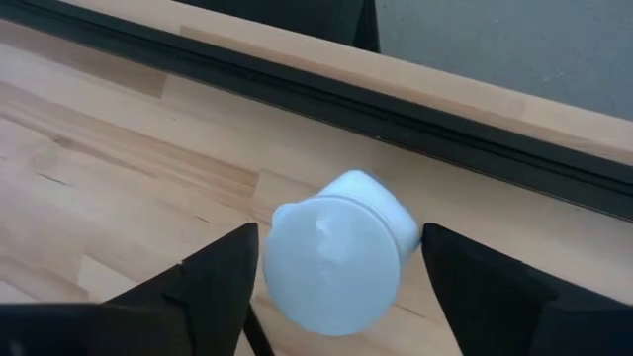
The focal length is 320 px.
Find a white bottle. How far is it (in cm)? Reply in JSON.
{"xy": [343, 238], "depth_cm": 9.2}
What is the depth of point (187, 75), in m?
0.181
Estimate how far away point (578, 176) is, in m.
0.132
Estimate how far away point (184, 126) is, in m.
0.192
